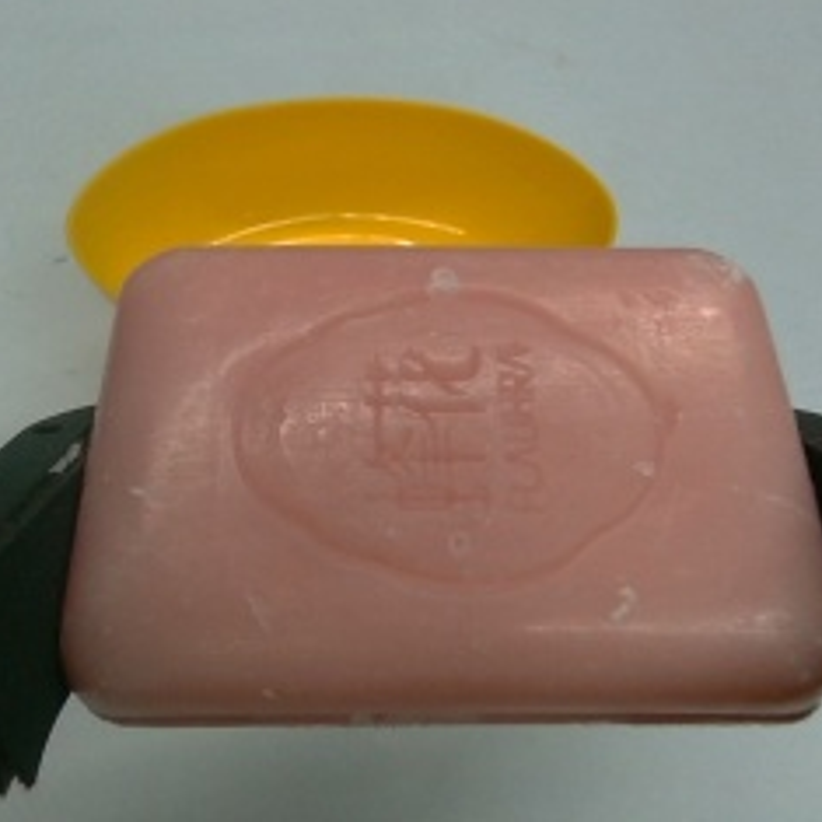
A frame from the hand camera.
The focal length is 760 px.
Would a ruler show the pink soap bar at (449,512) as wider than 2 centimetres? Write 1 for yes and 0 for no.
1

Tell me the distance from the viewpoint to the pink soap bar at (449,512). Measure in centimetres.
7.2 centimetres

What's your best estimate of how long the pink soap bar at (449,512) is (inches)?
2.8 inches

